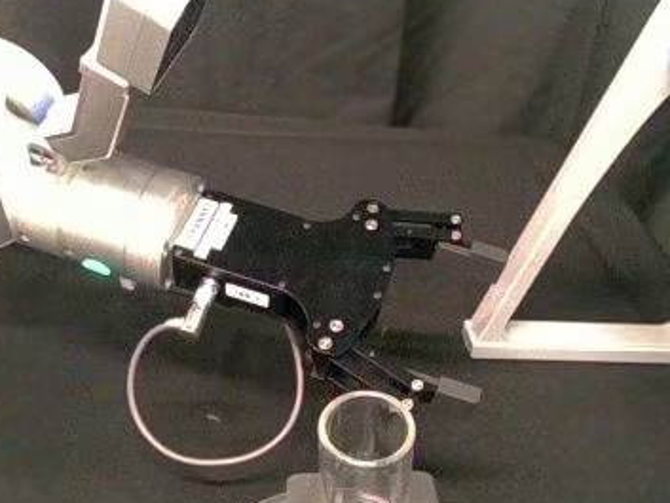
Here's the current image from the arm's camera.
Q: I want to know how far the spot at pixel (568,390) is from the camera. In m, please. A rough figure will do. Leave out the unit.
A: 0.48
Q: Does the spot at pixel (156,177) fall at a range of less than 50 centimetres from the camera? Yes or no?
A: Yes
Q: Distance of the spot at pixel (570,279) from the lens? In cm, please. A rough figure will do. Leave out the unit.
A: 58
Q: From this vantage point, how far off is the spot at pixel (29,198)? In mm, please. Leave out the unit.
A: 332
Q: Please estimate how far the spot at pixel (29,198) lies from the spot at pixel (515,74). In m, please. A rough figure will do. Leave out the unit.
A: 0.57
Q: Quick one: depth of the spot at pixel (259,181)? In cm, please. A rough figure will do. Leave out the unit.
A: 66
